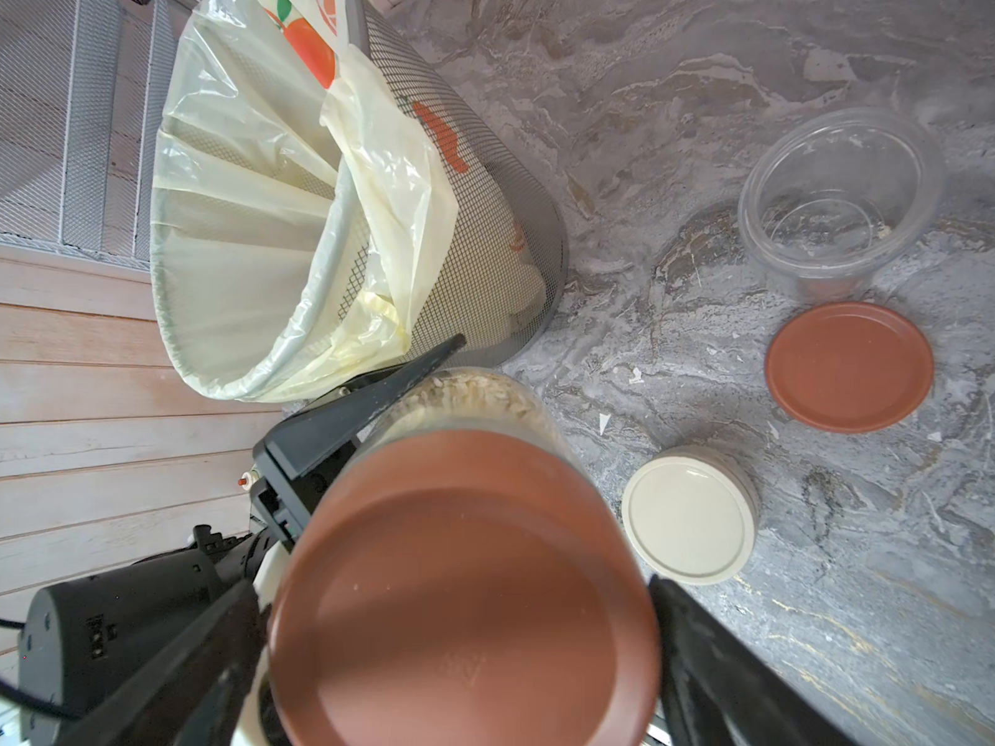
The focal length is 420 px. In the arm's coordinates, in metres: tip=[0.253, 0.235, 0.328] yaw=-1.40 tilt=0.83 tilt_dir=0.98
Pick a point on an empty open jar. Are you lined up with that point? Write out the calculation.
Empty open jar: pixel (841, 201)
Where the gripper would land, going straight down: (460, 606)
Error right in the picture ≈ 0.094 m
Error up in the picture ≈ 0.178 m
Picture right, in the arm's axes = (cos(yaw), sin(yaw)) = (cos(-1.40), sin(-1.40)) = (0.170, -0.985)
Picture up, in the arm's axes = (-sin(yaw), cos(yaw)) = (0.985, 0.170)
Move = error right × picture right + error up × picture up = 0.094 × (0.170, -0.985) + 0.178 × (0.985, 0.170) = (0.191, -0.062) m
Goal = tip + move = (0.253, 0.235) + (0.191, -0.062) = (0.444, 0.173) m
Distance to move = √(0.191² + (-0.062)²) = 0.201 m
Lined up (within 0.02 m)? 0.201 ≥ 0.02, so no
